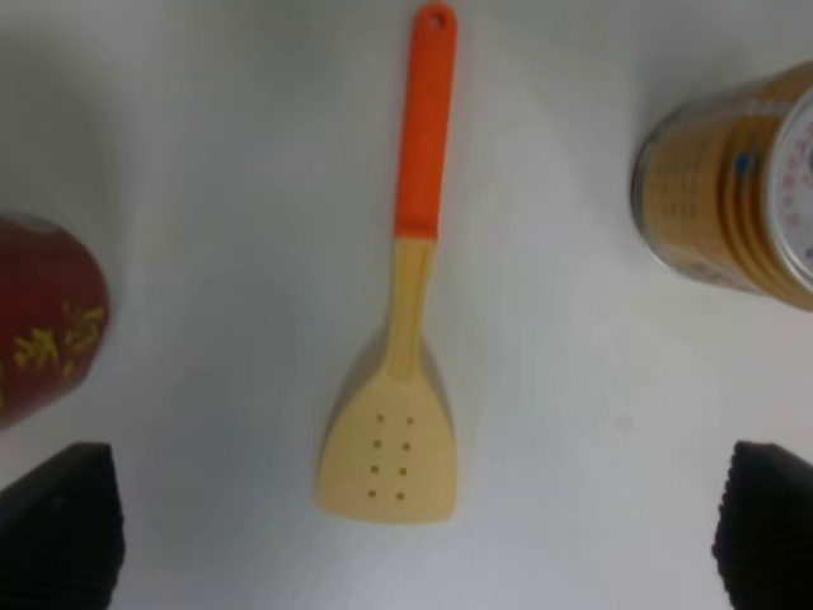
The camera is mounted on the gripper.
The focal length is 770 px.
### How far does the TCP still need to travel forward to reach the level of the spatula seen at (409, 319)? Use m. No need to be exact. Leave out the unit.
0.13

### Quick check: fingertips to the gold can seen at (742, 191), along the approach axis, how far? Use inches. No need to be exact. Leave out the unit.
3

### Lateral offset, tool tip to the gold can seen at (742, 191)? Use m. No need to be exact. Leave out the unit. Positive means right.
0.08

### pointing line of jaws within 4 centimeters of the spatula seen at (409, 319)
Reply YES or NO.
YES.

